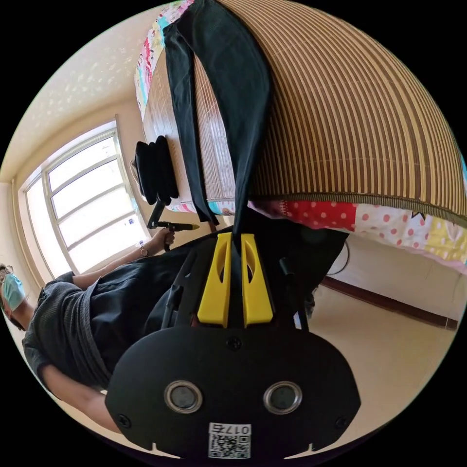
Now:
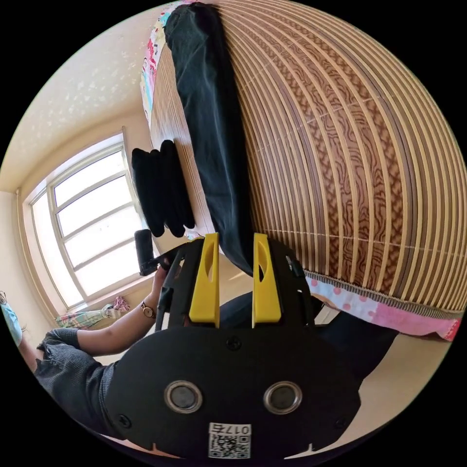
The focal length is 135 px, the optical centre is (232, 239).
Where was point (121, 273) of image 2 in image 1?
[111, 250]
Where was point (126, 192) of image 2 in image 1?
[118, 175]
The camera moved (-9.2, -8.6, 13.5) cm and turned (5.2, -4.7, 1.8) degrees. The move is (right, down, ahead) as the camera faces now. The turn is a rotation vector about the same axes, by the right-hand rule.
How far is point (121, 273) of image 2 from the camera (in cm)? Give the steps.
Same point in image 1: (111, 250)
Lens distortion: too large to triangulate
Estimated depth ≈ 125.6 cm
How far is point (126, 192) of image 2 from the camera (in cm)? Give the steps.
Same point in image 1: (118, 175)
Lens distortion: too large to triangulate
Estimated depth ≈ 114.4 cm
